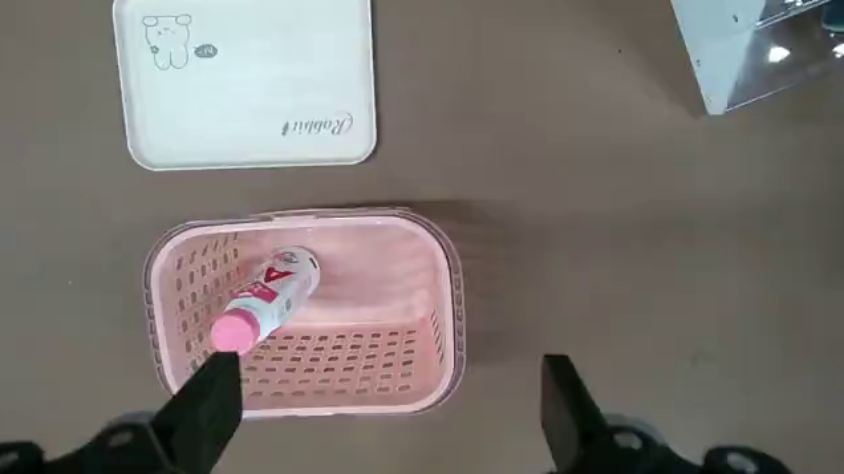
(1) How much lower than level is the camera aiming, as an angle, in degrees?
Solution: 77 deg
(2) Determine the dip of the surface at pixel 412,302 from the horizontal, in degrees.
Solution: 4 deg
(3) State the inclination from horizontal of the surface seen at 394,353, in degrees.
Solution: 83 deg
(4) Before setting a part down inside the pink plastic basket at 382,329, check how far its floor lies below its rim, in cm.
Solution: 17 cm
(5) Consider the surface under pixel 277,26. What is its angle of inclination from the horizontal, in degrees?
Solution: 1 deg
